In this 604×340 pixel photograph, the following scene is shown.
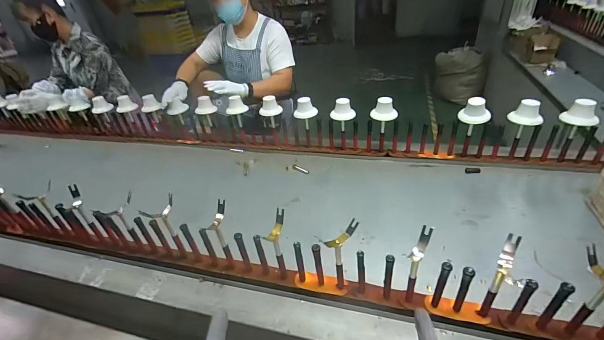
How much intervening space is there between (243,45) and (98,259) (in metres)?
1.148

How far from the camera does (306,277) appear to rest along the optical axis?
2.492ft

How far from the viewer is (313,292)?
0.749 m

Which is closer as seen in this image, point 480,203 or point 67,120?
point 480,203

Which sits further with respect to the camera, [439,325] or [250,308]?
[250,308]

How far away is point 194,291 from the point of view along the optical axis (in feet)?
2.556

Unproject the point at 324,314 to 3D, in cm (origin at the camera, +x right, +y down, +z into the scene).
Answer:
(5.3, 35.1, 71.3)

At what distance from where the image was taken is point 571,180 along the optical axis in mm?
943

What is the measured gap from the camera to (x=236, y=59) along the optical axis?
1.519 metres

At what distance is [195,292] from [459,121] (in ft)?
3.304

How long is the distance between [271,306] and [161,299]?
0.291m

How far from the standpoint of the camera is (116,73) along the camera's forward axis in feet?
6.180

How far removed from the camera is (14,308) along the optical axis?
1053 millimetres

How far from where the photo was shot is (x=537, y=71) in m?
2.204

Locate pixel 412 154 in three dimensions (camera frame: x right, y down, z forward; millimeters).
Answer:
(439, -62, 1166)

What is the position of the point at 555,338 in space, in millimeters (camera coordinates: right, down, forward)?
(509, 337, 591)

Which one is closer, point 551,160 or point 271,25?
point 551,160

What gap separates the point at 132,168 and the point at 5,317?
0.724 meters

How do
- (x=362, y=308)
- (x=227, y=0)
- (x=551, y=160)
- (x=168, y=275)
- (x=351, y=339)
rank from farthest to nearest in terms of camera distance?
(x=227, y=0), (x=551, y=160), (x=168, y=275), (x=362, y=308), (x=351, y=339)

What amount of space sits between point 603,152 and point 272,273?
1.129m

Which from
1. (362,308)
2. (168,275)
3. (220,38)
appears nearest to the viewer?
(362,308)

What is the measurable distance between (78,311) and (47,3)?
1723 millimetres

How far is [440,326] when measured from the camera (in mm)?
657
